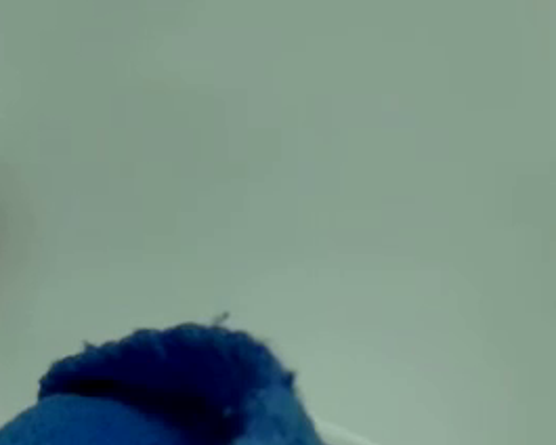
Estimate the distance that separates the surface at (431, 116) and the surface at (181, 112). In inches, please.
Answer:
11.1 inches
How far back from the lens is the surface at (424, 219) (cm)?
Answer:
35.1 centimeters
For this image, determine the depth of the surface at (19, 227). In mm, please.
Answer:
404 millimeters
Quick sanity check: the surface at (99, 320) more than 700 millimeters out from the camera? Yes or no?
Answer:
no
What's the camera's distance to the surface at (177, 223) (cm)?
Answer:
37.6 centimeters
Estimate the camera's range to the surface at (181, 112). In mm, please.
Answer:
392 millimeters
